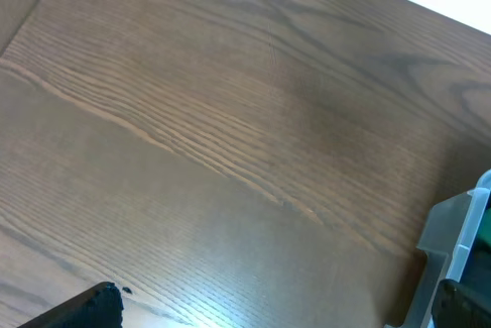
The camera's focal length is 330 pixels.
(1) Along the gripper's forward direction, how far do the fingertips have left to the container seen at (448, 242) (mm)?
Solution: 194 millimeters
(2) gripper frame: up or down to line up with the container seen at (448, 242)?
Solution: down
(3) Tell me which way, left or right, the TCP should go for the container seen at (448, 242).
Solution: right
